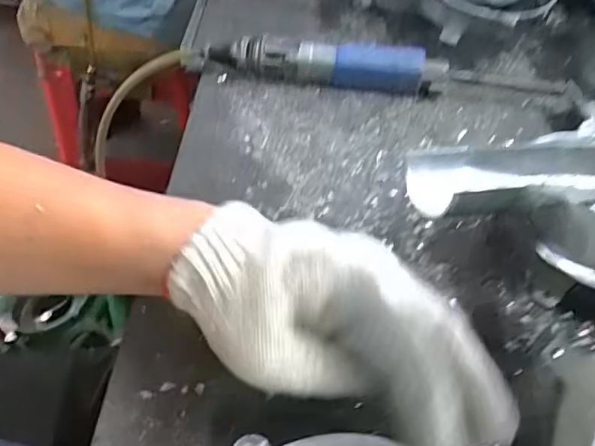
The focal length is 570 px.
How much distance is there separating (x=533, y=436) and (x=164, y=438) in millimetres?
208

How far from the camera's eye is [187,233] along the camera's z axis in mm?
281

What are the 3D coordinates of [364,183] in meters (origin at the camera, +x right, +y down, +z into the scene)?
(0.050, -0.029, 0.424)

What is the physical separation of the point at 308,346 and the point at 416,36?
382 millimetres

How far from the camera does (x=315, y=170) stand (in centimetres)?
42.9

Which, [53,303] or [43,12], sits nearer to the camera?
[43,12]

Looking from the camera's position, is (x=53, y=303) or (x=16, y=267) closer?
(x=16, y=267)

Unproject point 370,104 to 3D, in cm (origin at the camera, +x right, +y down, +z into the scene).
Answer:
(6.1, -9.8, 47.3)

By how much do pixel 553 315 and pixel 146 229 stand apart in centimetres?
26.0

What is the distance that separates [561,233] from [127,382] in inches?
10.18

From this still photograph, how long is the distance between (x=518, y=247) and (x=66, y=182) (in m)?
0.294

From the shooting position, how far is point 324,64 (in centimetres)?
46.9

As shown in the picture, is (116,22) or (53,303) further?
(53,303)

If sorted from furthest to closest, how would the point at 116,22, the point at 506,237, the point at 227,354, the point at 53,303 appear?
the point at 53,303, the point at 116,22, the point at 506,237, the point at 227,354

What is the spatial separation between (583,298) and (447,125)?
0.178 m

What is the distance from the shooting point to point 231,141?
1.460ft

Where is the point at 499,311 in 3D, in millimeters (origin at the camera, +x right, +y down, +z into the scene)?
(131, 57, 369)

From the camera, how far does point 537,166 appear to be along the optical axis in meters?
0.394

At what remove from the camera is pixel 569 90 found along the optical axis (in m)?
0.477

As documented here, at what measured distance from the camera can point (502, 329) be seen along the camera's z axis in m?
0.362

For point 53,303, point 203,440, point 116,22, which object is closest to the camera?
point 203,440

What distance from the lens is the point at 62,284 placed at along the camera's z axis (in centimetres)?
33.0

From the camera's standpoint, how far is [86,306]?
3.488ft
